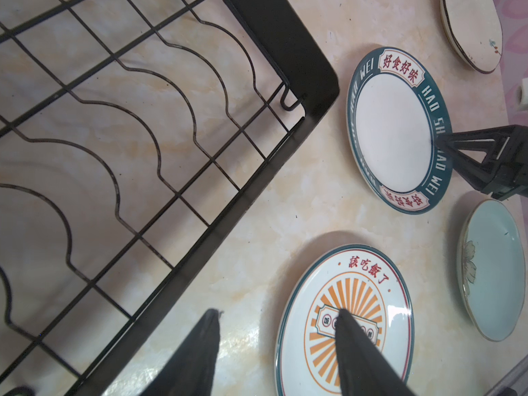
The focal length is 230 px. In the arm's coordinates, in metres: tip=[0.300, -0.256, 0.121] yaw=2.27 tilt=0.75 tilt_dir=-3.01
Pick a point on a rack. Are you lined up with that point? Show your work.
Rack: pixel (262, 11)
Spot straight below the gripper: (214, 275)
Gap right in the image ≈ 0.018 m
Gap up in the image ≈ 0.191 m
Image right, in the arm's axes = (cos(yaw), sin(yaw)) = (cos(2.27), sin(2.27)) = (-0.644, 0.765)
Image up, in the arm's axes = (-sin(yaw), cos(yaw)) = (-0.765, -0.644)
Move = gap right × image right + gap up × image up = 0.018 × (-0.644, 0.765) + 0.191 × (-0.765, -0.644) = (-0.158, -0.109) m
New position = tip + move = (0.300, -0.256) + (-0.158, -0.109) = (0.142, -0.365) m
Length of the move = √((-0.158)² + (-0.109)²) = 0.192 m
Lined up (within 0.02 m)? 0.192 ≥ 0.02, so no
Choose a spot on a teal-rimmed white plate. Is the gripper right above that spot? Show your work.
Teal-rimmed white plate: pixel (398, 117)
Spot straight below the gripper: (214, 275)
Gap right in the image ≈ 0.239 m
Gap up in the image ≈ 0.174 m
Image right, in the arm's axes = (cos(yaw), sin(yaw)) = (cos(2.27), sin(2.27)) = (-0.644, 0.765)
Image up, in the arm's axes = (-sin(yaw), cos(yaw)) = (-0.765, -0.644)
Move = gap right × image right + gap up × image up = 0.239 × (-0.644, 0.765) + 0.174 × (-0.765, -0.644) = (-0.287, 0.071) m
New position = tip + move = (0.300, -0.256) + (-0.287, 0.071) = (0.013, -0.185) m
Length of the move = √((-0.287)² + 0.071²) = 0.296 m
Lined up (within 0.02 m)? 0.296 ≥ 0.02, so no
